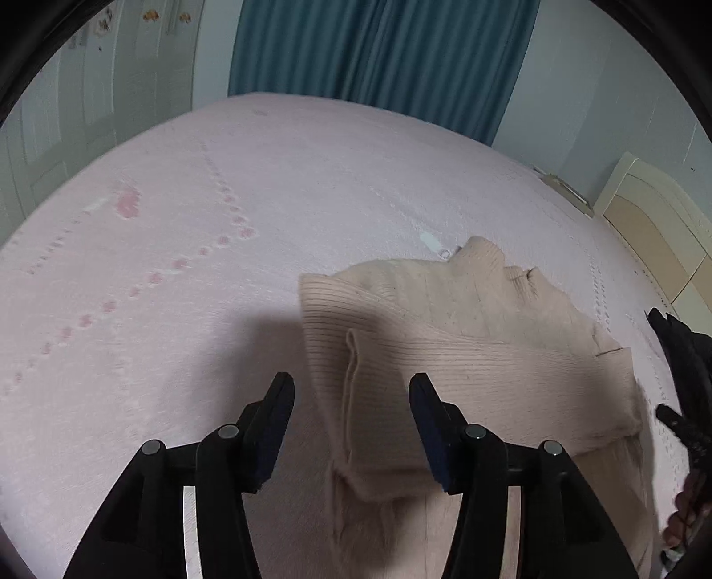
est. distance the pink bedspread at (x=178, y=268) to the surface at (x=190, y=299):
4.1 centimetres
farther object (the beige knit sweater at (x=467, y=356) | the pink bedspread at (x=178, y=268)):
the pink bedspread
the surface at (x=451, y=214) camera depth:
36.9 centimetres
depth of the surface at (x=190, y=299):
18.3 centimetres
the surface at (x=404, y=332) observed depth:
15.4 centimetres
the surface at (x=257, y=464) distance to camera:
6.6 centimetres
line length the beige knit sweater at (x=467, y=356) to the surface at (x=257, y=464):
13.3 centimetres
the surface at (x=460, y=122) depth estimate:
148.4 centimetres
